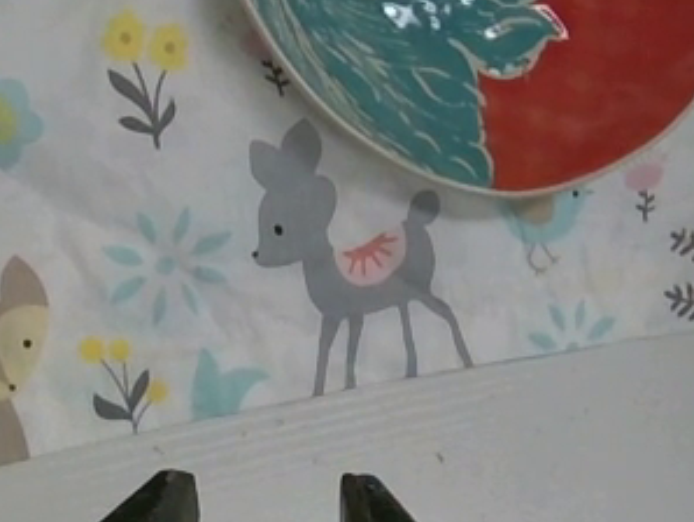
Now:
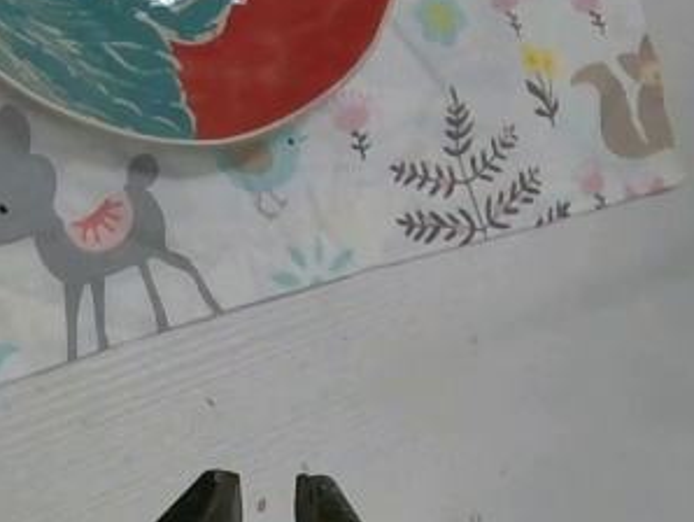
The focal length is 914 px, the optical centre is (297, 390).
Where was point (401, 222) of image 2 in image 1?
[669, 295]
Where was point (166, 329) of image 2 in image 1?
[414, 376]
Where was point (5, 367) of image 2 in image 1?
[251, 393]
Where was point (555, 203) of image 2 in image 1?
out of view
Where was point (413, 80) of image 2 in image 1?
out of view
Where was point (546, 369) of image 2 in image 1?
out of view
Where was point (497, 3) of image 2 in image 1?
out of view
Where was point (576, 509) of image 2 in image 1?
out of view
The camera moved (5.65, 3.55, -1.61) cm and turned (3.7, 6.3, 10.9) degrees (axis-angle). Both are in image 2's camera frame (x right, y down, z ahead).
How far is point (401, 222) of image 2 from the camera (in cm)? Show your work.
Match in image 1: (669, 295)
Lens distortion: small
Corrected for the turn = (669, 295) rotated by (-3.7, -6.3, -10.9) degrees = (537, 300)
Shift in x = 537 − 401 = 136 px
Pixels from centre = 537 − 297 = 240 px
Depth = (focal length × move right − pixels from centre × move ahead) ÷ shift = (914 × 5.65 − 240 × (-1.61)) ÷ 136 = (5164.1 − (-386.4)) ÷ 136 = 5550.5 ÷ 136 = 40.8 cm
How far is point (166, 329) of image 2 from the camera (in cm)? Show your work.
Match in image 1: (414, 376)
Lens distortion: small
Corrected for the turn = (414, 376) rotated by (-3.7, -6.3, -10.9) degrees = (314, 422)
Shift in x = 314 − 166 = 148 px
Pixels from centre = 314 − 297 = 17 px
Depth = (focal length × move right − pixels from centre × move ahead) ÷ shift = (914 × 5.65 − 17 × (-1.61)) ÷ 148 = (5164.1 − (-27.37)) ÷ 148 = 5191.47 ÷ 148 = 35.1 cm
